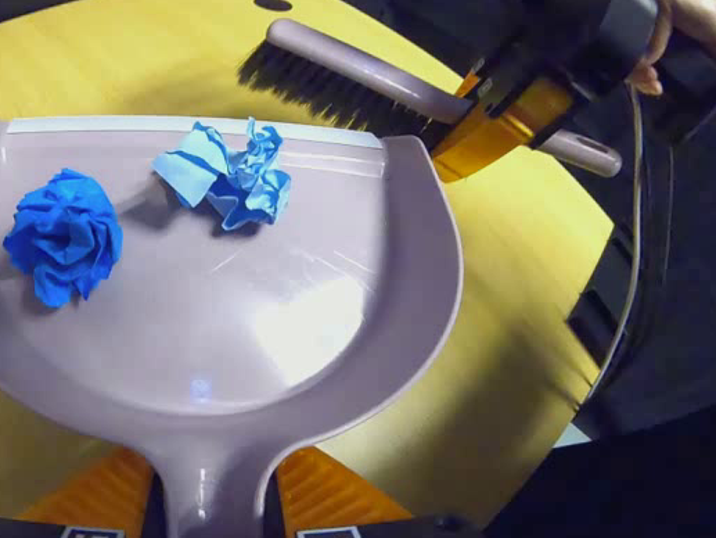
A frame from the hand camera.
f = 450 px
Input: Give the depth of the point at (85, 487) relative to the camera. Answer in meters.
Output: roughly 0.083 m
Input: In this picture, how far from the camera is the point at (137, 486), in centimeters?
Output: roughly 8.9 cm
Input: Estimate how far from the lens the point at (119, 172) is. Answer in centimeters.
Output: roughly 14.4 cm
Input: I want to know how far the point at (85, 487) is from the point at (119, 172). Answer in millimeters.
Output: roughly 125 mm
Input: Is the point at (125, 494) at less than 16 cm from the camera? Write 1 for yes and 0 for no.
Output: 1
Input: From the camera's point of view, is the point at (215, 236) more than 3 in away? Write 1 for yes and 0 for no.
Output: 1
